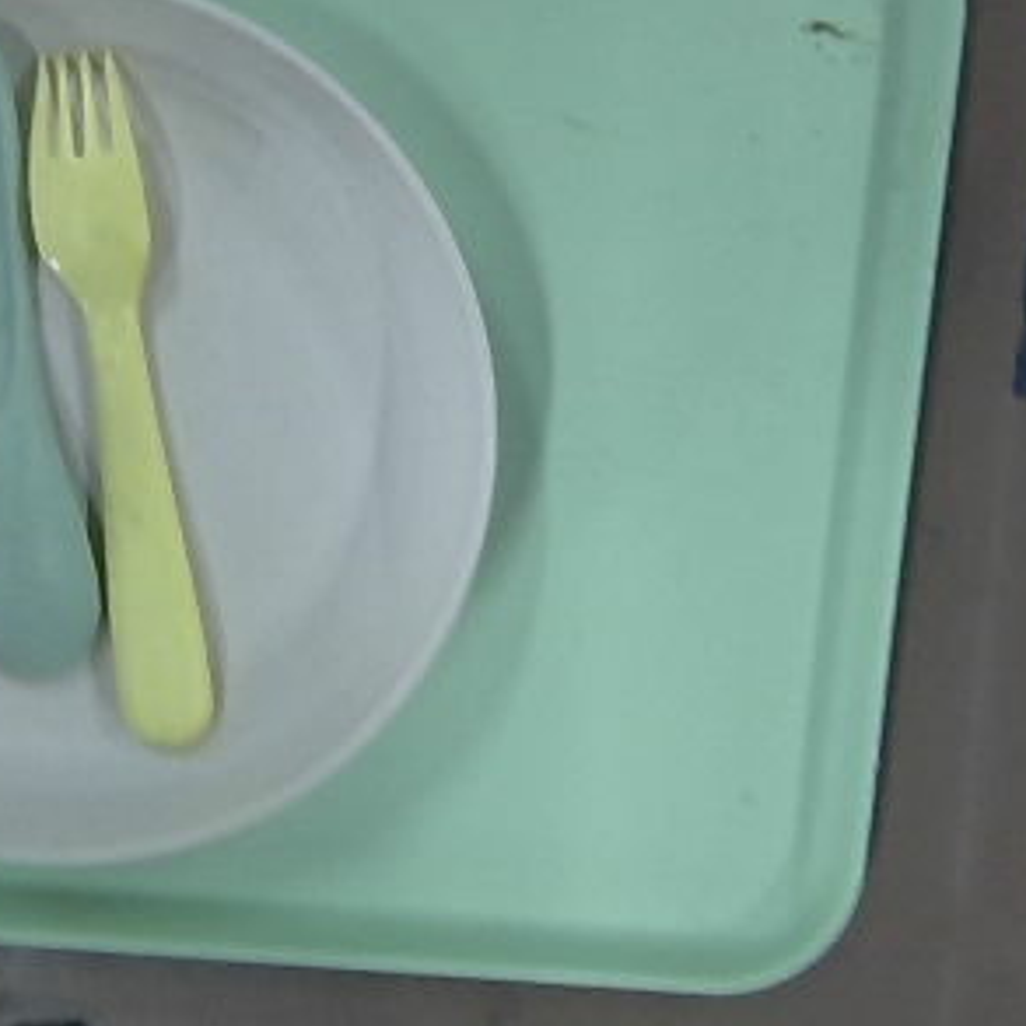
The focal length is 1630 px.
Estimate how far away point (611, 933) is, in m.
0.40
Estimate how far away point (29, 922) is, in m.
0.40
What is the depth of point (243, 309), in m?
0.38
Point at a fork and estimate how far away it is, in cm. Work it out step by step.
Position in the image: (89, 194)
Endpoints: (68, 55), (163, 746)
Apparent span = √((163 - 68)² + (746 - 55)²) = 697 px
Physical span ≈ 16.0 cm
Distance from the camera = focal length · physical span / apparent span = 1630 · 16.0 / 697 = 37.4 cm
